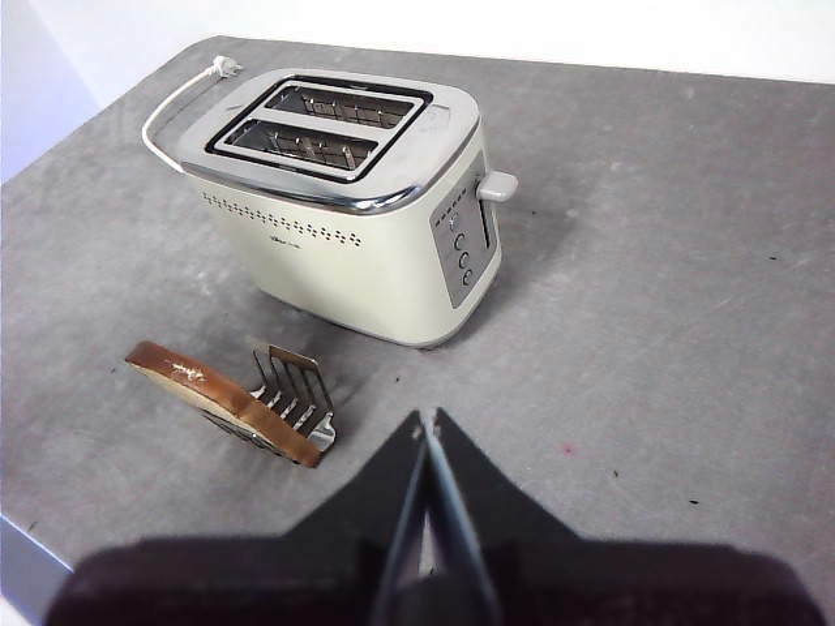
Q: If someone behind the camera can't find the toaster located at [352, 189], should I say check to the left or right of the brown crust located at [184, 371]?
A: right
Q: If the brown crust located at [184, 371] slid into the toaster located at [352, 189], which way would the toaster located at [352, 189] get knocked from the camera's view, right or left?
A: right
